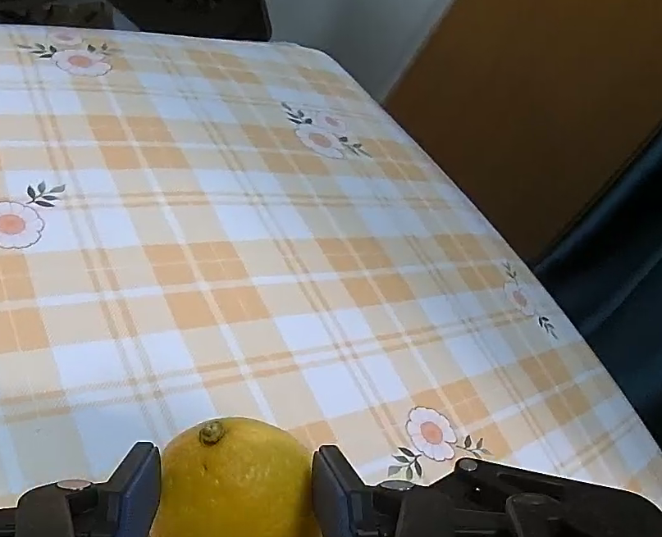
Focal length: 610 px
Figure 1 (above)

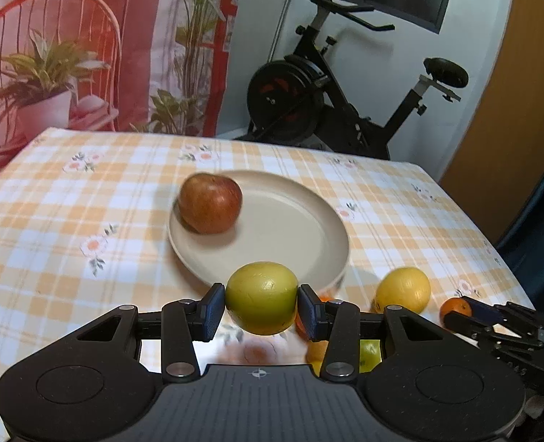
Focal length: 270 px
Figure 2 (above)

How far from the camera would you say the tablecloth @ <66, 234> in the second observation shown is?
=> approx. 23.8 cm
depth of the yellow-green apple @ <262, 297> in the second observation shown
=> approx. 13.7 cm
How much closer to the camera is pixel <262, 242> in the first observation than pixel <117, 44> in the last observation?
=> 15.2 cm
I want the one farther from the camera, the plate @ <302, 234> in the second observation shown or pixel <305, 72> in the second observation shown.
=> pixel <305, 72> in the second observation shown
